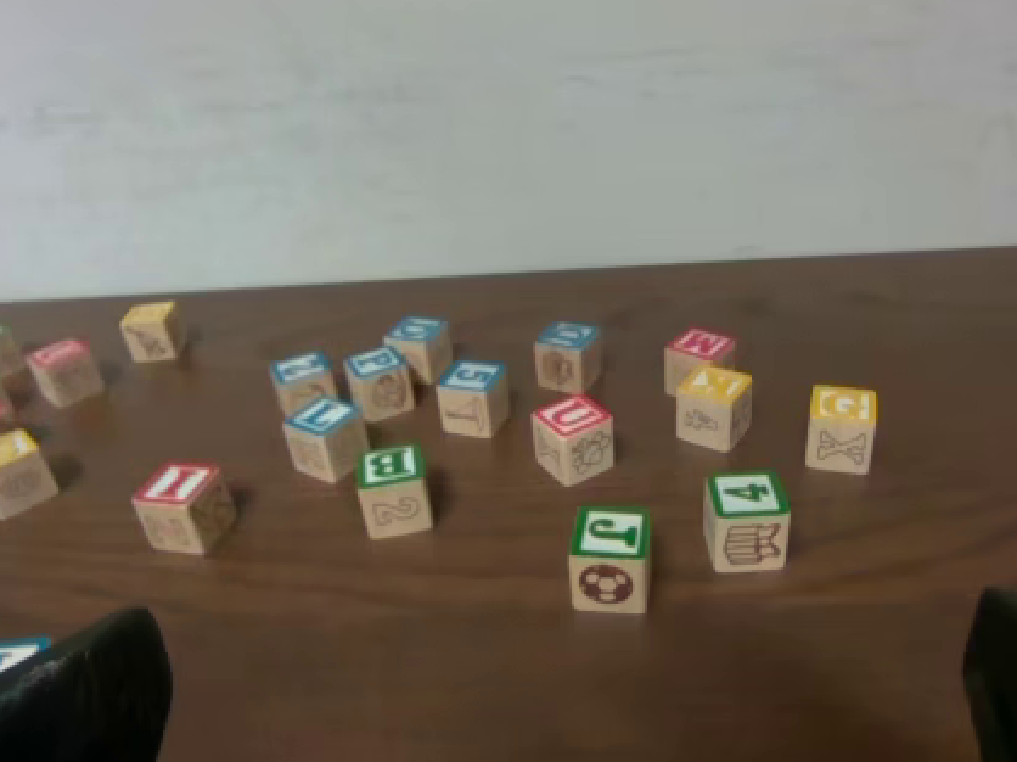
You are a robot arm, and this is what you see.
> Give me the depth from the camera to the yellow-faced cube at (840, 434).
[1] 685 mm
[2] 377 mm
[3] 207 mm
2
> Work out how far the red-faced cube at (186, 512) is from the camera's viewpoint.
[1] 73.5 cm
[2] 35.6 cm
2
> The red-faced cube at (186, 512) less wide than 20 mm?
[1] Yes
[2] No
2
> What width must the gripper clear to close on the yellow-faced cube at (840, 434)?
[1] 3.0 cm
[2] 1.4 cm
1
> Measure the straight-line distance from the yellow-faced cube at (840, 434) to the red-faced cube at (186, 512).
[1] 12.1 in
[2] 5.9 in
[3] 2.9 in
1
